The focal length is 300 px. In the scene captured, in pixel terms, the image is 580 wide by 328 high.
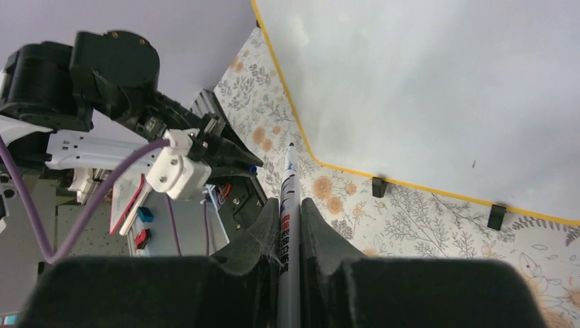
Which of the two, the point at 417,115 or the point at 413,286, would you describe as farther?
the point at 417,115

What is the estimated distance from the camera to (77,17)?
601 millimetres

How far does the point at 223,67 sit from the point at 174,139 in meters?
0.64

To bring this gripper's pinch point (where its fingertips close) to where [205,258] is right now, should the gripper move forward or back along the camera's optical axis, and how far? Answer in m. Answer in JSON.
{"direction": "back", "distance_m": 0.116}

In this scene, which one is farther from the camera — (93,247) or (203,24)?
(93,247)

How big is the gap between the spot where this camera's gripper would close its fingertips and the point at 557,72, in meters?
0.22

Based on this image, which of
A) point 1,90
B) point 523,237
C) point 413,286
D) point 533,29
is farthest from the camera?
point 523,237

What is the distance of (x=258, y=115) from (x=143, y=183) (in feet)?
1.70

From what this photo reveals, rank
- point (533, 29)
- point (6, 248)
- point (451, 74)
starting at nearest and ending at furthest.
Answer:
point (533, 29), point (451, 74), point (6, 248)

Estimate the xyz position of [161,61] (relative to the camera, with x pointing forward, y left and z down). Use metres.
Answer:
(0.752, 0.336, -0.271)

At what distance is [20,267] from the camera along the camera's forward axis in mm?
1855

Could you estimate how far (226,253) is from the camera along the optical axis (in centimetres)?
7.6

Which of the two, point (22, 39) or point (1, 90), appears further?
point (22, 39)

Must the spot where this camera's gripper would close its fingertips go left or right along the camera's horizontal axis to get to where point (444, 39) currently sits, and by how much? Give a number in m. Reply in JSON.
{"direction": "right", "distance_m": 0.132}

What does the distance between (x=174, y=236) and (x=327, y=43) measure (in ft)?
2.27

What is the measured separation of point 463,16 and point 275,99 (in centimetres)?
44.2

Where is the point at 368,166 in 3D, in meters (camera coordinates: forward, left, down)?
(0.421, -0.108, -0.002)

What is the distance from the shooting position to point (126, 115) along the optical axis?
1.020 ft

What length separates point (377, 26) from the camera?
0.28 metres

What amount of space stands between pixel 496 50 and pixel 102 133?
905mm

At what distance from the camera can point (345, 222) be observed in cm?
47.3

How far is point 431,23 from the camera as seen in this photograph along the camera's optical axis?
25.1cm

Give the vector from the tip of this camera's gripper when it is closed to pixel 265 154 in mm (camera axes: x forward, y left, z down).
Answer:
(478, 57, -47)

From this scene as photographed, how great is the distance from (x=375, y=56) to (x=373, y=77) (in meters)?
0.03

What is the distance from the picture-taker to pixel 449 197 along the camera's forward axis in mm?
379

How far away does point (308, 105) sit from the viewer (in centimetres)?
42.1

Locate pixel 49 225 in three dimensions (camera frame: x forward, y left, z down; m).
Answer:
(2.085, 1.736, 0.412)
